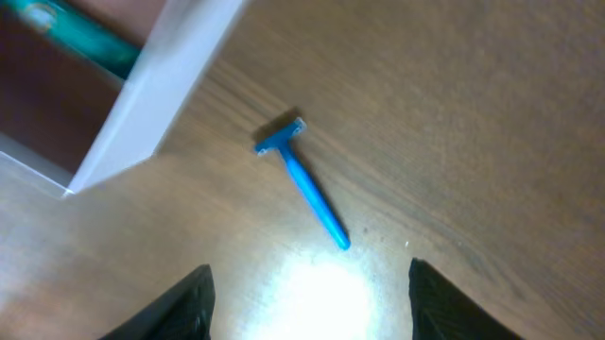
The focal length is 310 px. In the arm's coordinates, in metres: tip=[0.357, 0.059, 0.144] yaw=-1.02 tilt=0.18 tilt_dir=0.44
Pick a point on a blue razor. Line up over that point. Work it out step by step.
Blue razor: pixel (276, 143)
Spot straight below the gripper: (297, 166)
Offset right in the image ≈ -0.015 m
Offset up in the image ≈ 0.017 m
Image right, in the arm's axes = (cos(yaw), sin(yaw)) = (cos(-1.02), sin(-1.02)) = (0.523, -0.852)
Image up, in the arm's axes = (-sin(yaw), cos(yaw)) = (0.852, 0.523)
Move = offset right · image right + offset up · image up = -0.015 · (0.523, -0.852) + 0.017 · (0.852, 0.523) = (0.007, 0.022) m
Target = tip + move = (0.357, 0.059) + (0.007, 0.022) = (0.364, 0.081) m
Length of the move = √(0.007² + 0.022²) = 0.023 m
Lined up already (within 0.02 m)? 0.023 ≥ 0.02, so no
